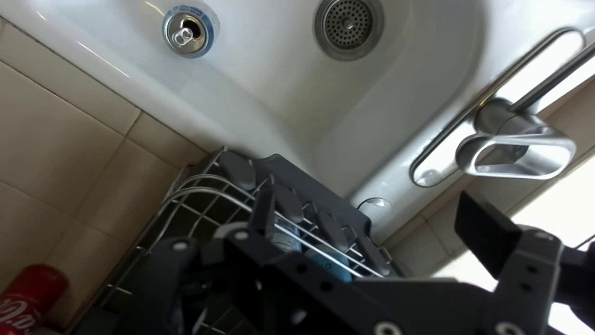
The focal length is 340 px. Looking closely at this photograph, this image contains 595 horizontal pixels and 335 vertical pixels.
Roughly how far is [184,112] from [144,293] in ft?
1.149

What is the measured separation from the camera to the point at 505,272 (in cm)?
9.2

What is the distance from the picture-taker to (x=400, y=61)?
0.574m

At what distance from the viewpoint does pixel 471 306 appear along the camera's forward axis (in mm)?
87

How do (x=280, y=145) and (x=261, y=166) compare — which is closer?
(x=261, y=166)

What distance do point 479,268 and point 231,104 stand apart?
41.7cm

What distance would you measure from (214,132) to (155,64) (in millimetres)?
115

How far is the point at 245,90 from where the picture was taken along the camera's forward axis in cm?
59.2

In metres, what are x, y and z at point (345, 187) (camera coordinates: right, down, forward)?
(0.067, 0.027, 0.506)

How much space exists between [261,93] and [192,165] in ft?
0.729

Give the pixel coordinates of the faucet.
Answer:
(516,144)

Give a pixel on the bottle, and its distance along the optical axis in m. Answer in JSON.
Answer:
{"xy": [287, 238], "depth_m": 0.382}

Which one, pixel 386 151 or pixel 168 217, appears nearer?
pixel 168 217

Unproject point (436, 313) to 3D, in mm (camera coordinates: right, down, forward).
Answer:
(34, 36, 85)

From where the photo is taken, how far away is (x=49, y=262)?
1.655 ft

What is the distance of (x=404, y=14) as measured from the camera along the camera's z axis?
56.3 centimetres

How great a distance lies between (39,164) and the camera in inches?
16.97

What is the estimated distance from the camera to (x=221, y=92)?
21.05 inches

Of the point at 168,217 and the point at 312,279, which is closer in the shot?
the point at 312,279
